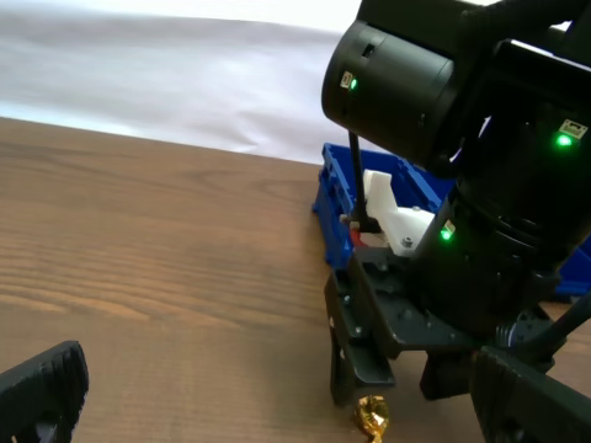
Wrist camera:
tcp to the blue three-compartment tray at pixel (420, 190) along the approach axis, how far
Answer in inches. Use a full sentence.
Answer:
Only counting the approach direction, the blue three-compartment tray at pixel (420, 190) is forward of the fingertip plane by 12.9 in.
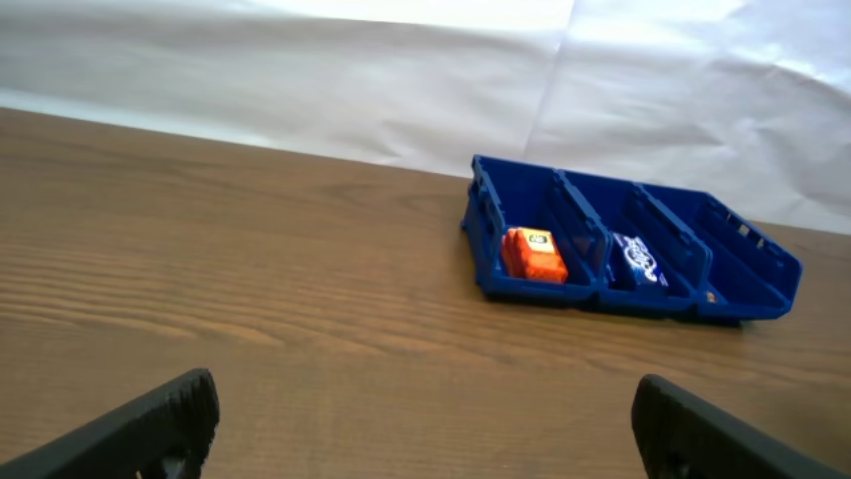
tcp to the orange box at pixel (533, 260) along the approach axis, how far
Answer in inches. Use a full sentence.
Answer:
Only counting the approach direction, the orange box at pixel (533, 260) is forward of the fingertip plane by 10.8 in.
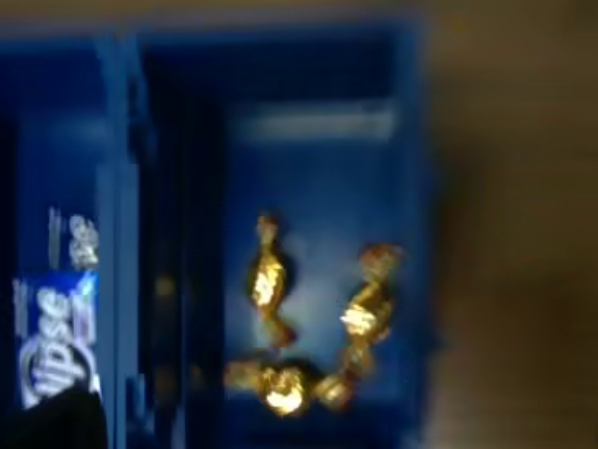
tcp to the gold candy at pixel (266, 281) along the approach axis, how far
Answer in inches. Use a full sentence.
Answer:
Only counting the approach direction, the gold candy at pixel (266, 281) is forward of the fingertip plane by 4.9 in.
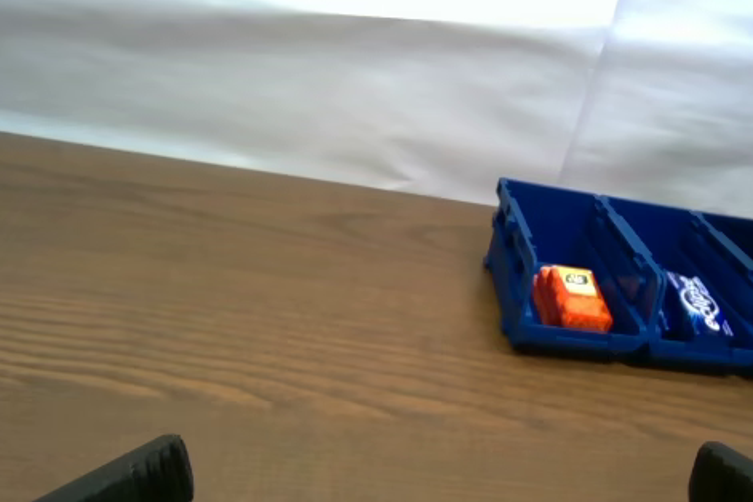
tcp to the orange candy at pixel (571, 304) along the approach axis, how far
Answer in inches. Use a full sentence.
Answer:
Only counting the approach direction, the orange candy at pixel (571, 304) is forward of the fingertip plane by 10.8 in.
